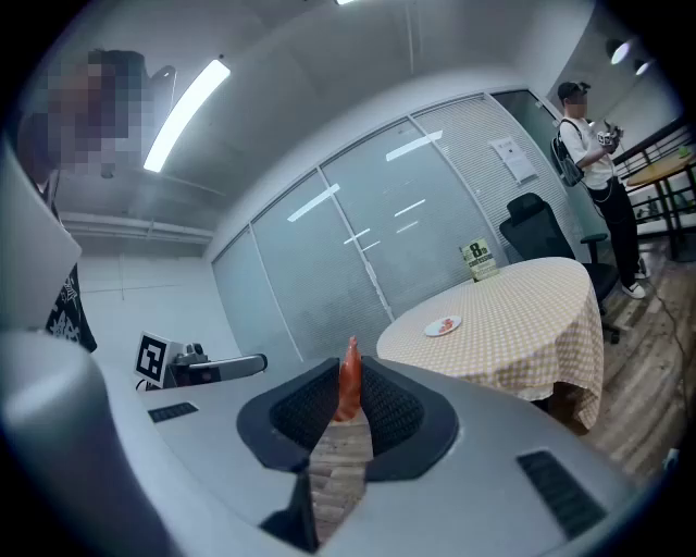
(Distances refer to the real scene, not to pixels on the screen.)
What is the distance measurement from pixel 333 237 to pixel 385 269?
572 mm

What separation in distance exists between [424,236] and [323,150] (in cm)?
144.7

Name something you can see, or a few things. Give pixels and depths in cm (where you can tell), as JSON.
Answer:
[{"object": "numbered sign", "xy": [476, 258], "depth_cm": 87.0}, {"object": "orange shrimp", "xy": [349, 384], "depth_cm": 9.9}, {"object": "plate", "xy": [442, 325], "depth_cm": 59.5}, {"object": "dark office chair", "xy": [532, 217]}]

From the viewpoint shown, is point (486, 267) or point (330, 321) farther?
point (330, 321)

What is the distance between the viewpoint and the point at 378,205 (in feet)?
4.569

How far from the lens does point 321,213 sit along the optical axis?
61.65 inches

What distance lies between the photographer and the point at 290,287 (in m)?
1.683

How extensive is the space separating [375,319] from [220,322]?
2.189 meters

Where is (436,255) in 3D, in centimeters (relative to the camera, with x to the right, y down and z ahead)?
(71.9, -17.8, 124.9)

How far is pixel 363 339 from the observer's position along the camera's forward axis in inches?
57.12

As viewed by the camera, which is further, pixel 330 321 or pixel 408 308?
pixel 330 321

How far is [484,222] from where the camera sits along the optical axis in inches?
43.59

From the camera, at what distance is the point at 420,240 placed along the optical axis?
128.9 centimetres

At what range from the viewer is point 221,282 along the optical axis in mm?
2095

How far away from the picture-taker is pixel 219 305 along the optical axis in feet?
6.789

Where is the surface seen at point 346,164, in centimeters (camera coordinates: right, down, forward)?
(-2.6, -114.0, 148.3)

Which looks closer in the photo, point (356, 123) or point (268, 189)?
point (356, 123)

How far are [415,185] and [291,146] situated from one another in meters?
1.614
